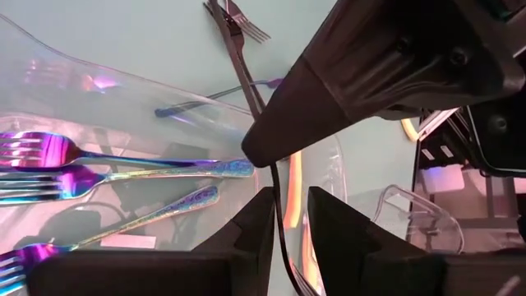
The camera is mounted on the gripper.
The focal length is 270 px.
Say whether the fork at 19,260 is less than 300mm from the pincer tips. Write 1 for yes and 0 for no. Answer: 1
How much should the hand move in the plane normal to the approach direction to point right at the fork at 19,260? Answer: left: 167mm, then down: 68mm
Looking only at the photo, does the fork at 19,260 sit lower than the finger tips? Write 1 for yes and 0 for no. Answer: 1
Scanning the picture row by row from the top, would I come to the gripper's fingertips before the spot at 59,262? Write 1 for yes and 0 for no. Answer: 1
